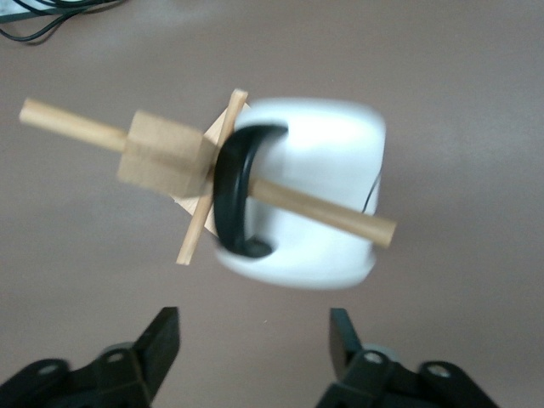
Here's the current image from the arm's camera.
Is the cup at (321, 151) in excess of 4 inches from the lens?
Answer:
Yep
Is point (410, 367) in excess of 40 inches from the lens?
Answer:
Nope
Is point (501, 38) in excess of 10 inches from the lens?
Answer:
Yep
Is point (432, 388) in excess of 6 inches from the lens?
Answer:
Nope
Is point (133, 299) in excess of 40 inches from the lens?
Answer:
Nope
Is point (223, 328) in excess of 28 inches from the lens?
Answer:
Nope
